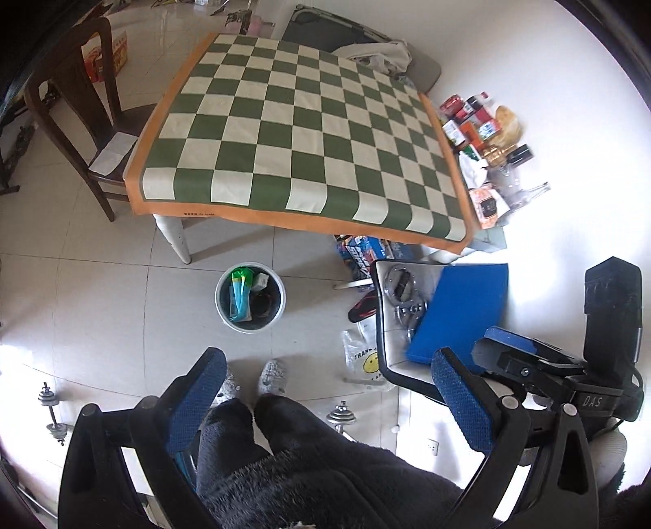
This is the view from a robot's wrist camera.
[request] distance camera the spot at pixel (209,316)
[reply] Around 0.984 m
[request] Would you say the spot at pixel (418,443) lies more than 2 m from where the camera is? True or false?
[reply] False
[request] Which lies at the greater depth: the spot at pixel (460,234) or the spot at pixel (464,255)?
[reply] The spot at pixel (464,255)
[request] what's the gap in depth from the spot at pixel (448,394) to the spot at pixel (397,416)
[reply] Around 1.167 m
